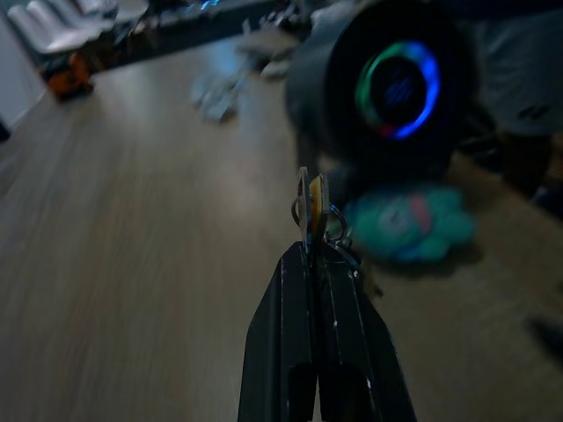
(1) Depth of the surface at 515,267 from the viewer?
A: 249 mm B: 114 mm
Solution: A
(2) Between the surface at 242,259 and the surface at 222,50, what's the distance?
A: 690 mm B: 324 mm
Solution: A
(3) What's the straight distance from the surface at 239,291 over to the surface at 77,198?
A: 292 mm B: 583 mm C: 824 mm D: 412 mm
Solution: A
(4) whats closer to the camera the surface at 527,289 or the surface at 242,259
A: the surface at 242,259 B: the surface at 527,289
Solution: B
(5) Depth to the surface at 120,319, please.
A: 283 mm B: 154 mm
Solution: A
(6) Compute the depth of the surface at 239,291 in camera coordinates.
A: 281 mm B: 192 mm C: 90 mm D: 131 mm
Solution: A
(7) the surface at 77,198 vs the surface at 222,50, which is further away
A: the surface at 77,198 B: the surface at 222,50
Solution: B
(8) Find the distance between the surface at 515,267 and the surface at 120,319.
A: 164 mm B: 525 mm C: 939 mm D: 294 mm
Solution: D
